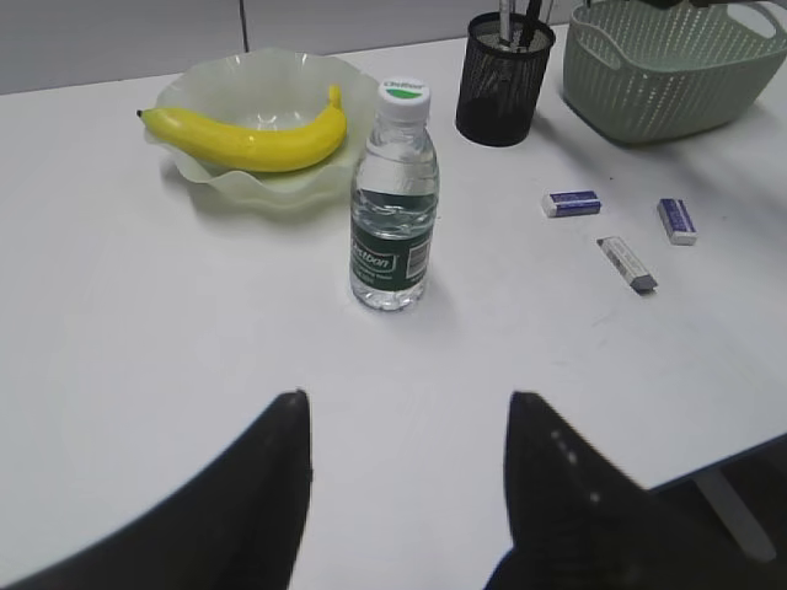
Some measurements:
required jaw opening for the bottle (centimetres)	5.4
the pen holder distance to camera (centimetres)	55.5
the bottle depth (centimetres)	36.7
